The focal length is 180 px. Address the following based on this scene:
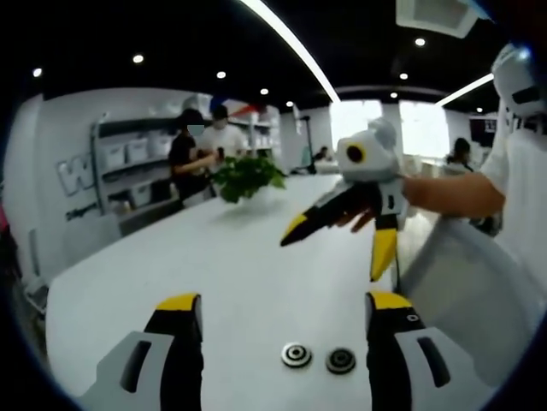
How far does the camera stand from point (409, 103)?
3.359 m

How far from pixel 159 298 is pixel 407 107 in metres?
5.766

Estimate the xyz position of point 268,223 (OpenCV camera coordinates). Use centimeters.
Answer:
(-4.4, 5.4, 75.4)

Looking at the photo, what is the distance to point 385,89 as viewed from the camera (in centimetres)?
307.5

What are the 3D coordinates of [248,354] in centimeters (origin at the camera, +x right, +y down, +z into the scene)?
(-4.9, 22.6, 22.0)

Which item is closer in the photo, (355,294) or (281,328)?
(281,328)

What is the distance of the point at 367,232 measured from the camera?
1.859 ft

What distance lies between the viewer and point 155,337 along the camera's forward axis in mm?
52

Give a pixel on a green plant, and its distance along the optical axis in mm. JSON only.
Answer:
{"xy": [249, 175], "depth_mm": 816}

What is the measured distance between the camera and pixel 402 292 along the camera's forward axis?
0.929 ft

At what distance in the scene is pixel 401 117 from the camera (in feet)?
12.077

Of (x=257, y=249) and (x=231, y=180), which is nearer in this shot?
(x=257, y=249)

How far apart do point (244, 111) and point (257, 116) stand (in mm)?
300

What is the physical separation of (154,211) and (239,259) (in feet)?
7.808

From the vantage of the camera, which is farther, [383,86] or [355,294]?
[383,86]

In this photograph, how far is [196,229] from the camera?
2.530 feet

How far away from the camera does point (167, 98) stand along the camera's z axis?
6.860 ft

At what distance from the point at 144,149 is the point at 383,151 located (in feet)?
7.470
